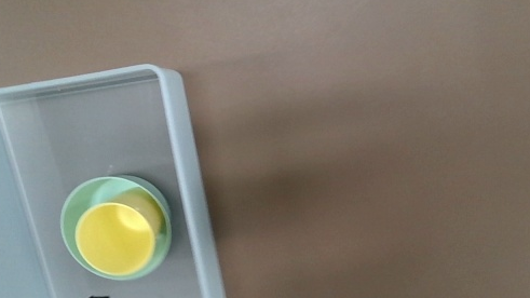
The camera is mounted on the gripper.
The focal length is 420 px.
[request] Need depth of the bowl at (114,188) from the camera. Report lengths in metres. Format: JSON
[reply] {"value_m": 0.471}
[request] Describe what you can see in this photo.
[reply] A grey tray sits on the left side of a plain brown surface. Inside the tray is a pale green bowl with a yellow cup tipped inside it. The right side of the view is empty apart from soft shadows.
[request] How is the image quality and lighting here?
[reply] The photo is a little soft and dim, with blurry shadows across the middle.
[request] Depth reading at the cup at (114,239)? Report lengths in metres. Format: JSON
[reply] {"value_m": 0.429}
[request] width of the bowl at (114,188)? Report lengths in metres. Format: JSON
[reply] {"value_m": 0.118}
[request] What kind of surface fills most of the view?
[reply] A plain brown surface
